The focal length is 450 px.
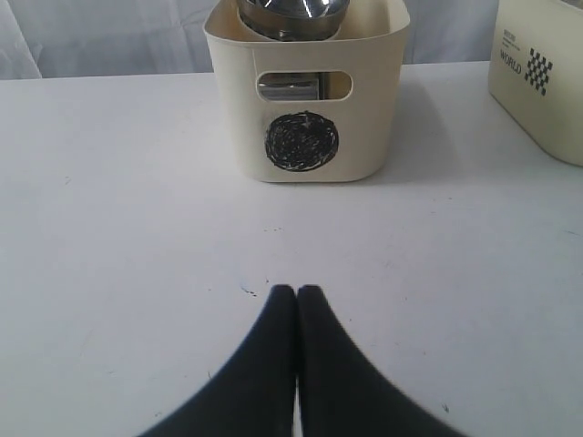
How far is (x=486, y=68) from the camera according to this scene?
0.659 meters

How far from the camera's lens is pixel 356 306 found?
314mm

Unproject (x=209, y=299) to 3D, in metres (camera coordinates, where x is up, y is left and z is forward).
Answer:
(-0.073, 0.059, 0.324)

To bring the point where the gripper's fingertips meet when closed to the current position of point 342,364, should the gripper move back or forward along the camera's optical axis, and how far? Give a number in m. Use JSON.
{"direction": "back", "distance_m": 0.041}

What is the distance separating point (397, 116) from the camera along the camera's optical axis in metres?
0.556

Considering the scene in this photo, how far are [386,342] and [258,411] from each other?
0.795 feet

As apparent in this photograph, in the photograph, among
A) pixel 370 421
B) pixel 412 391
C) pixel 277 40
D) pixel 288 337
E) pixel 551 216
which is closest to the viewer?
pixel 370 421

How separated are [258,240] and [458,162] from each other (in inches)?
9.07

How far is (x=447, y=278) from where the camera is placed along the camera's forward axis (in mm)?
334

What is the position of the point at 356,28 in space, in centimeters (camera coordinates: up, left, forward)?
(21.3, -8.3, 56.6)

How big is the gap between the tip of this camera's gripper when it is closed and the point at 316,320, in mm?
26

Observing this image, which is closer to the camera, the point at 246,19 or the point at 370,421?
the point at 370,421

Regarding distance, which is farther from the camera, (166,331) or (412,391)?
(166,331)

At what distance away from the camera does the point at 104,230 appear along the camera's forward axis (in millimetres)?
394

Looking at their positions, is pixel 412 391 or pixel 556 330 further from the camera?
pixel 556 330

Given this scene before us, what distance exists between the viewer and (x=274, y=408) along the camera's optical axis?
6.5 centimetres

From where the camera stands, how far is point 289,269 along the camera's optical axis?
34.6cm

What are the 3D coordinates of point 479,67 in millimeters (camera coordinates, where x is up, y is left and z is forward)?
(193, -279, 667)

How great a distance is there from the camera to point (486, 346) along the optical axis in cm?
28.5

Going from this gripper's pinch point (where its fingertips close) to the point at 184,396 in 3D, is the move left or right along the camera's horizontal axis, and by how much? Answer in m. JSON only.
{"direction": "left", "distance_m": 0.063}

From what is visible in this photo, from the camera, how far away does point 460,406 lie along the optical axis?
0.831 ft

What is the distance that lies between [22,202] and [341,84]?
0.323 meters

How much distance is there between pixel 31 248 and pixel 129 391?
0.586 ft

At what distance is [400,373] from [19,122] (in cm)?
55.8

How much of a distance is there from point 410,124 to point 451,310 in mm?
285

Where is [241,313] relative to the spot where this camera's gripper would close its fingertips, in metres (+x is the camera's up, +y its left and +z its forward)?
(-0.048, 0.035, 0.193)

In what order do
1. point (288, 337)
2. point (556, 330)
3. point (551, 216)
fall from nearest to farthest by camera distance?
1. point (288, 337)
2. point (556, 330)
3. point (551, 216)
